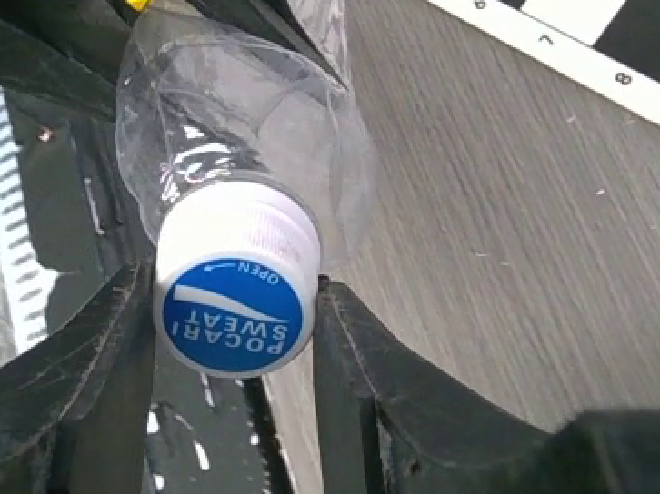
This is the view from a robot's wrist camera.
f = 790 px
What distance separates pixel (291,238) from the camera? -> About 140 millimeters from the camera.
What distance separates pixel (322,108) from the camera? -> About 172 millimeters from the camera.
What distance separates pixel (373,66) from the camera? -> About 387 millimeters from the camera.
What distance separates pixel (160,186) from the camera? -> About 163 millimeters from the camera.
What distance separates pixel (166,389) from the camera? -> About 397 millimeters from the camera.
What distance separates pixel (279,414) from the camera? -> About 376 millimeters from the camera.
